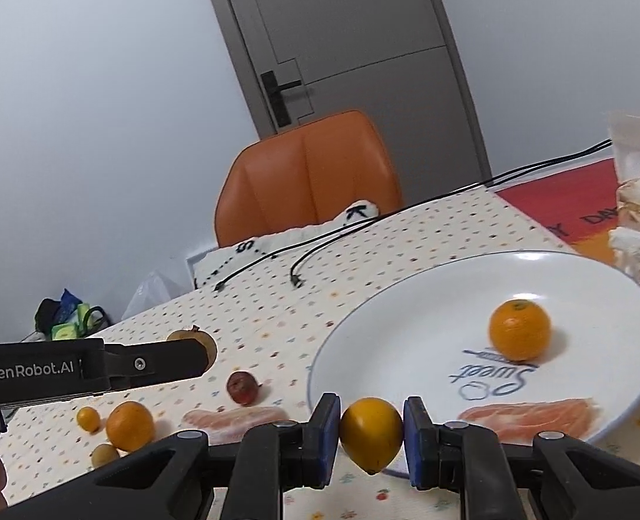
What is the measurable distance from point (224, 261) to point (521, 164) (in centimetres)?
111.5

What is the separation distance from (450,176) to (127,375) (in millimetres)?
1844

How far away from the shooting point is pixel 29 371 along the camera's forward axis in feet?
0.381

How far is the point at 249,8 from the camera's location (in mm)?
1578

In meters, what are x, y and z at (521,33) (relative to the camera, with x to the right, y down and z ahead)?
(0.580, -0.704, 1.106)

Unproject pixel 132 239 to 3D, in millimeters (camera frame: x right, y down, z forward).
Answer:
(-855, -103, 1870)

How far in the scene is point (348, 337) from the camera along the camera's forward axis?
29.5 cm

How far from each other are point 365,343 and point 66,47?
2.031m

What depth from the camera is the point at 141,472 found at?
0.251ft

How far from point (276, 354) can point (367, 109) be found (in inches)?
60.67

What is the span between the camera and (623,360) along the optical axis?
18.4cm

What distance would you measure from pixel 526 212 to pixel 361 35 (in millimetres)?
1451

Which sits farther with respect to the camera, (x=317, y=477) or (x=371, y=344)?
(x=371, y=344)

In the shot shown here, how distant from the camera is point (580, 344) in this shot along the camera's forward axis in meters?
0.228

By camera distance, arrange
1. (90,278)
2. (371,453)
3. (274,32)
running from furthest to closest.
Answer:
(90,278)
(274,32)
(371,453)

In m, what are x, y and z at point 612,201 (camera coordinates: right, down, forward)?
(0.331, -0.075, 0.421)

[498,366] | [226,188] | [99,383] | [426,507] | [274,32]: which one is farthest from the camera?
[274,32]

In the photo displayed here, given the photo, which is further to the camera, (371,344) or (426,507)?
(371,344)

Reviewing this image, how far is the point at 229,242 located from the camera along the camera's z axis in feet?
3.478

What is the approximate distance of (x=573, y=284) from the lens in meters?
0.257

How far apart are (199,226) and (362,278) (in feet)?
5.028

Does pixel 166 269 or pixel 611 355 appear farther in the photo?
pixel 166 269

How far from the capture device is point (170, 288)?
1762mm
